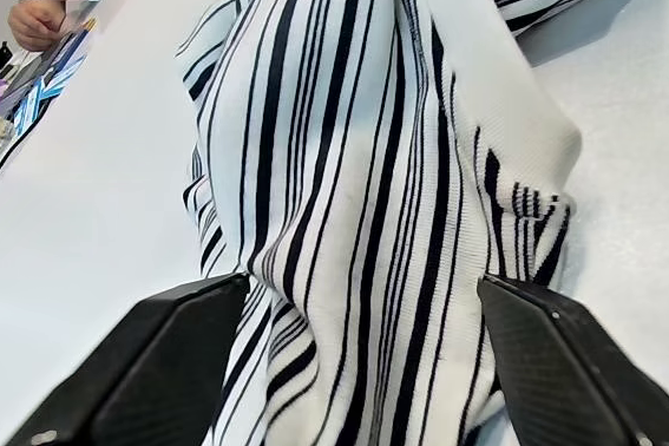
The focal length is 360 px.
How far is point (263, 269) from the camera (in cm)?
11.1
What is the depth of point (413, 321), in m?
0.106
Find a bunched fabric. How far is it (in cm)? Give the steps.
Pixel: (384, 201)
Opposite edges: (202, 248), (562, 248)
Size in pixels = 562 - 202 = 360 px
Actual size: about 12.3 cm
Distance from the camera = focal length * actual size / size in pixels = 360 * 12.3 / 360 = 12.3 cm
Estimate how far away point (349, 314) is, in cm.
10.8
